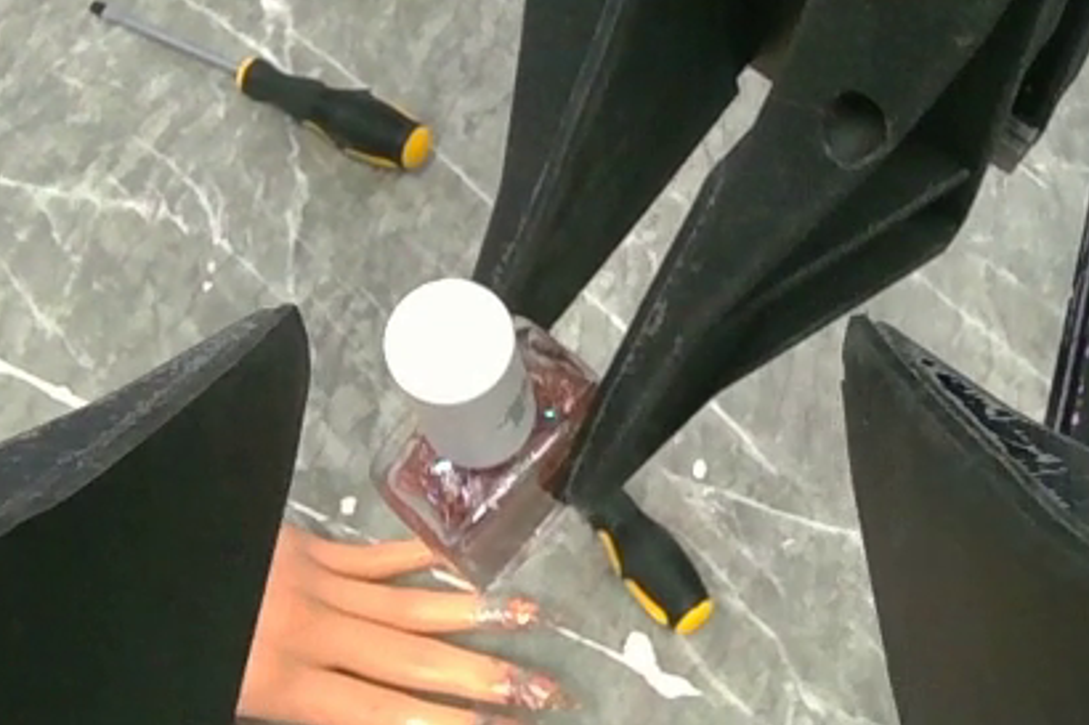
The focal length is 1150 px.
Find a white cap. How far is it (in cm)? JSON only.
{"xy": [447, 338], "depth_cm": 13.5}
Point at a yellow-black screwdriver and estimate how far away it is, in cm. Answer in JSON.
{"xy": [378, 134], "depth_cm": 53.1}
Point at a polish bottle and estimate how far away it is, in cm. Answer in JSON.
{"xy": [495, 386], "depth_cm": 13.5}
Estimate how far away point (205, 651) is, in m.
0.12
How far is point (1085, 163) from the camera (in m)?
0.61
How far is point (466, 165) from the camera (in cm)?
55.7
